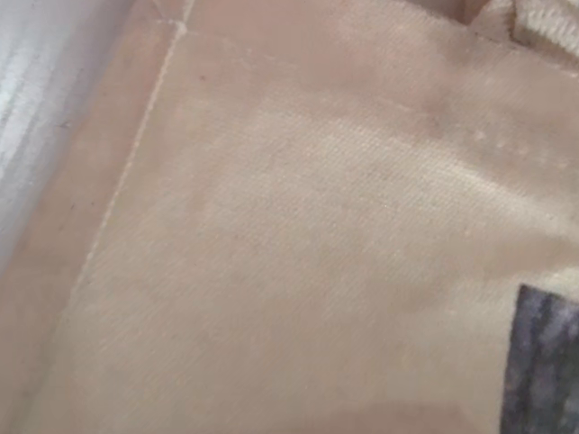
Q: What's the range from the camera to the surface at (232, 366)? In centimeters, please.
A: 11.6 centimeters
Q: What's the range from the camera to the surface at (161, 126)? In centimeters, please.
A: 12.1 centimeters
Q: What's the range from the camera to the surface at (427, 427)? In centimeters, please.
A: 11.7 centimeters
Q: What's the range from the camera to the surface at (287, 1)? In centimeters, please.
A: 12.5 centimeters
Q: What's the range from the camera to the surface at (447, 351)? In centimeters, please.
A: 11.9 centimeters
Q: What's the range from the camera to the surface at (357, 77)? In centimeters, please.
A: 12.2 centimeters
